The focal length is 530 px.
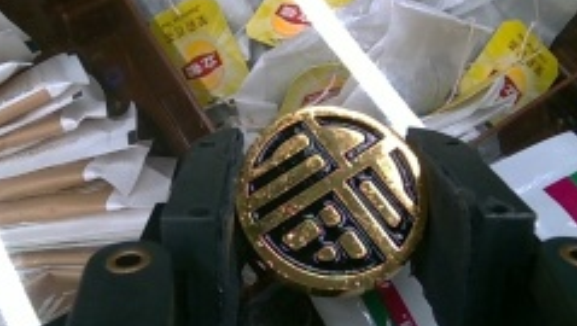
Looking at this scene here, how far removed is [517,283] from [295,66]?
82mm

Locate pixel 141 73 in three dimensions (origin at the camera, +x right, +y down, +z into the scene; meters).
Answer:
(-0.051, -0.031, 0.180)

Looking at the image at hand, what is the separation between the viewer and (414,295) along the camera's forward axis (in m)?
0.106

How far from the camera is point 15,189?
128 millimetres

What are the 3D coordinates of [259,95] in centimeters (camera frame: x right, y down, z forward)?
(-0.8, -1.8, 13.8)

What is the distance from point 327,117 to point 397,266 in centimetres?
2.8

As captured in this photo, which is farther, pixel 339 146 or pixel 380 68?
pixel 380 68

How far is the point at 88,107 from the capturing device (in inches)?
5.79

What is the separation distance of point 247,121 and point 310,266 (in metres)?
0.065

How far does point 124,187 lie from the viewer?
0.433 ft

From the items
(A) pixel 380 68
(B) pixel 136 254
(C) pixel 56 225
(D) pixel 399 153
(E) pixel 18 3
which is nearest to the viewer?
(B) pixel 136 254

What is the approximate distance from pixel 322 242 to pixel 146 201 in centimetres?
6.1

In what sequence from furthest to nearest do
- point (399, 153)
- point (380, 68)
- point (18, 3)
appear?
point (18, 3) → point (380, 68) → point (399, 153)

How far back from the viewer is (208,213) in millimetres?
73

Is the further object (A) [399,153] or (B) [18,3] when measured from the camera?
(B) [18,3]

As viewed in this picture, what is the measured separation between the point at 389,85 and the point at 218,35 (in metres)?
0.053

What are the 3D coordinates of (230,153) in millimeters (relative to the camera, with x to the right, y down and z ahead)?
(-10, -2, 92)

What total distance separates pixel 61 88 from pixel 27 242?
51 mm

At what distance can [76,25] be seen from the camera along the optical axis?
7.14 inches

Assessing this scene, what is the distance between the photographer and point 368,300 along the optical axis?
107mm

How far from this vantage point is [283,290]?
10.3 cm

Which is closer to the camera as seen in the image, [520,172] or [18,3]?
[520,172]

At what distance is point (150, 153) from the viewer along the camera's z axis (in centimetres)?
15.1
